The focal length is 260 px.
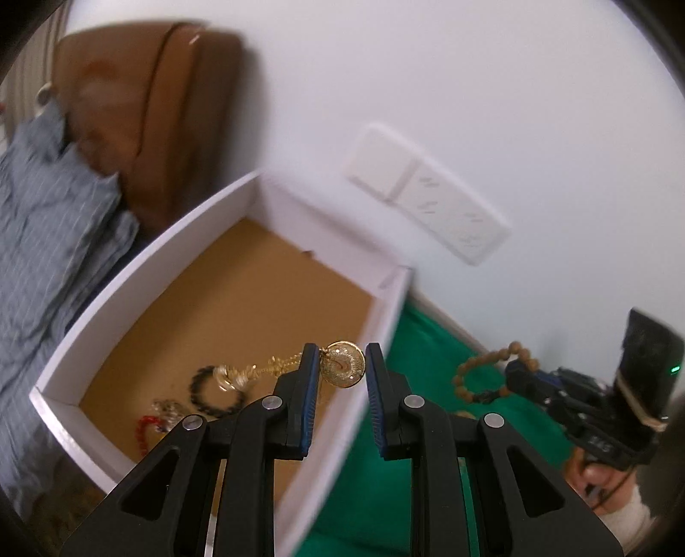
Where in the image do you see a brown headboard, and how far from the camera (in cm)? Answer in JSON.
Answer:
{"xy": [171, 112], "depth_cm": 27.5}

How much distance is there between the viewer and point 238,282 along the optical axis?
39.4 centimetres

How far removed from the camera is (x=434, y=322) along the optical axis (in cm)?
48.9

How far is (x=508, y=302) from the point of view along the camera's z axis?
403 millimetres

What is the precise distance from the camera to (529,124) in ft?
0.744

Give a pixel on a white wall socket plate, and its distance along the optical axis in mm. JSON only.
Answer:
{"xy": [433, 206], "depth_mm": 364}

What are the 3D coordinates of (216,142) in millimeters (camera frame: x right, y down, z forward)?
(-235, -269, 412)

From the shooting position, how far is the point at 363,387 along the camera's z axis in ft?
0.926

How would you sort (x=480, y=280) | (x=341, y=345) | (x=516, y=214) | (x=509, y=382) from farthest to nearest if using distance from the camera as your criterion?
(x=480, y=280) > (x=516, y=214) > (x=509, y=382) > (x=341, y=345)

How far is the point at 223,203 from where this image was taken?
363mm

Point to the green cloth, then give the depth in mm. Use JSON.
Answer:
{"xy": [377, 480], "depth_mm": 311}

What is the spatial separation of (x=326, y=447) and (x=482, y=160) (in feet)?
1.360

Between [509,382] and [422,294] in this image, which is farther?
[422,294]

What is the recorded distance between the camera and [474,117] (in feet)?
0.856

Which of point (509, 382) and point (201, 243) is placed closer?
point (509, 382)

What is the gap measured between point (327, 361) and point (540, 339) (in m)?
0.503

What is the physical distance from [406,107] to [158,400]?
1.655 ft

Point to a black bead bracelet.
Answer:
(216, 392)

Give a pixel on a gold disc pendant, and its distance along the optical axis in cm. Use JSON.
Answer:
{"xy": [343, 364], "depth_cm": 12.1}

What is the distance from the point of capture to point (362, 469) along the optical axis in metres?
0.314

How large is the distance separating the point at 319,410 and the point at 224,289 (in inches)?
8.92

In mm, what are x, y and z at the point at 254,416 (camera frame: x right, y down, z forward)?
(-27, 41, 72)

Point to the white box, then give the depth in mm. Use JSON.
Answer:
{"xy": [141, 274], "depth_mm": 257}
